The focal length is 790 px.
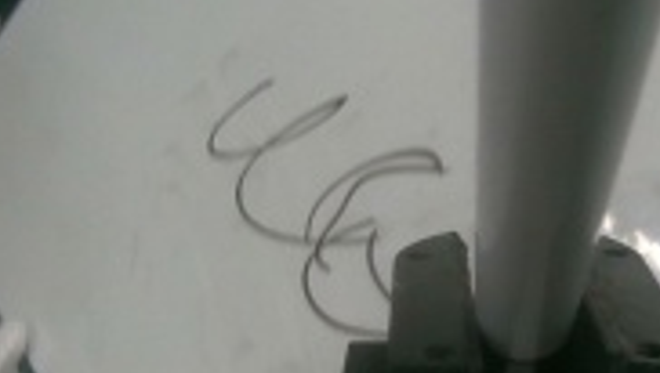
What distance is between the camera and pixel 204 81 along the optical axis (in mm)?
200

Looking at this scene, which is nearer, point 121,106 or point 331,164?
point 331,164

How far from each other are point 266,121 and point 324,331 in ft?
0.18

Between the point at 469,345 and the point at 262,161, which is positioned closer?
the point at 469,345

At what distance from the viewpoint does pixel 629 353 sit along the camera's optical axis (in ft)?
0.23

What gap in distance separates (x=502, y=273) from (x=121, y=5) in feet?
0.63

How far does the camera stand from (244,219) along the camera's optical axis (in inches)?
6.77

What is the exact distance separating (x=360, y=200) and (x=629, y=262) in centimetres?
5.8

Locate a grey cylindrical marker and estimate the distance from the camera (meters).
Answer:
(571,77), 0.052 meters

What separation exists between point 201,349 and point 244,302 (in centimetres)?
1.4

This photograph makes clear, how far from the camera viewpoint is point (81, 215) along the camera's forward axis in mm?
211

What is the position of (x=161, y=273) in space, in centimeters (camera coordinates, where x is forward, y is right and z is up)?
(18.2, -3.7, -2.0)

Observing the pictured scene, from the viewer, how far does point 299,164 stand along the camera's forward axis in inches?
6.61

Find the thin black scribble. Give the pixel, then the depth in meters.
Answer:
[328, 193], 0.159 meters

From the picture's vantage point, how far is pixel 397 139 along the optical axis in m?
0.15

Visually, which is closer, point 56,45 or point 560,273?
point 560,273

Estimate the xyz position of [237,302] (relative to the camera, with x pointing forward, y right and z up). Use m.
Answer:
(0.163, -0.018, -0.024)

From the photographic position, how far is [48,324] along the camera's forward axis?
0.662ft

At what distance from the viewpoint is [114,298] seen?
0.19 metres
